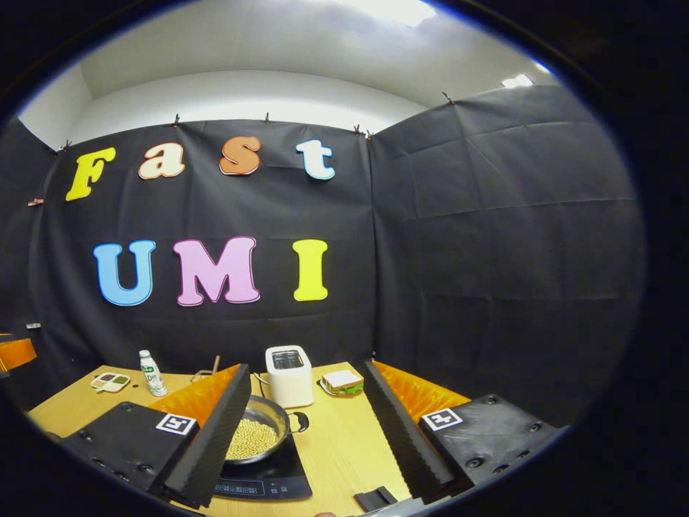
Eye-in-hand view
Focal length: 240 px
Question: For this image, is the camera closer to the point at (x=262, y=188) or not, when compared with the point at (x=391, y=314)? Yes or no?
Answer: Yes

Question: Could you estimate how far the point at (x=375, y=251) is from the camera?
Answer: ~4.3 ft

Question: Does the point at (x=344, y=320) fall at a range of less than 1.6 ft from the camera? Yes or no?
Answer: No

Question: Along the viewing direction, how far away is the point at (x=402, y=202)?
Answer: ~4.0 ft

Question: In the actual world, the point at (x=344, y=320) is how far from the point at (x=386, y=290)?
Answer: ~1.0 ft

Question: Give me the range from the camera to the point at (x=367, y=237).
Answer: ~4.3 ft

